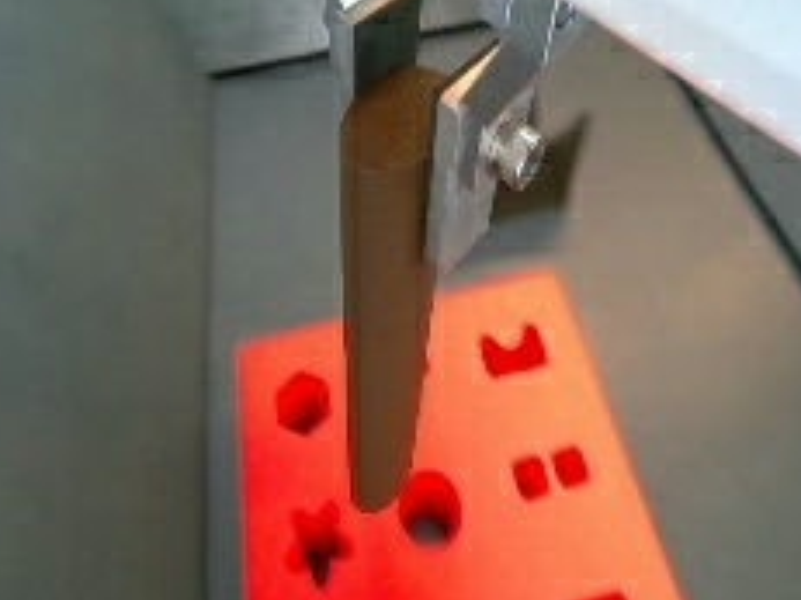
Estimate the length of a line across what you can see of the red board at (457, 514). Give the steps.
Real span ≈ 22.8 cm
Opposite edges: (245, 521), (644, 509)
Apparent span = √((644 − 245)² + (521 − 509)²) = 399 px
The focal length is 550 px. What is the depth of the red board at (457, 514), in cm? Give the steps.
Distance from the camera = focal length × real span / apparent span = 550 × 22.8 / 399 = 31.4 cm
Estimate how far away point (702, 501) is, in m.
0.360
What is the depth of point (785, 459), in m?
0.371
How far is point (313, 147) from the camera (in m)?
0.539
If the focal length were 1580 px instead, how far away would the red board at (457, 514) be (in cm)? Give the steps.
Distance from the camera = focal length × real span / apparent span = 1580 × 22.8 / 399 = 90.3 cm
